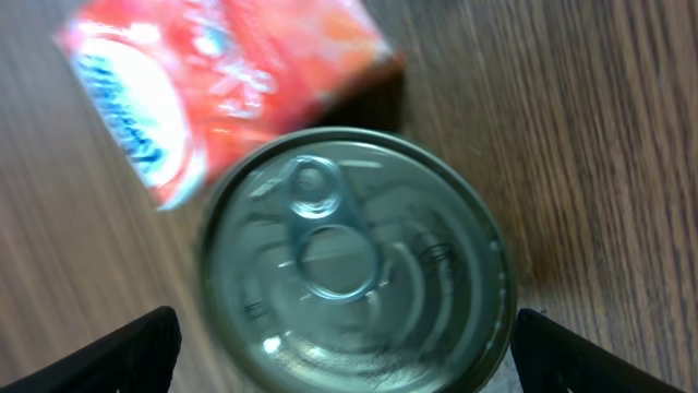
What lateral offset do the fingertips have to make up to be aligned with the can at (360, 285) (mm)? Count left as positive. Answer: -4
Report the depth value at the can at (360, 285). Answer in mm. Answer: 83
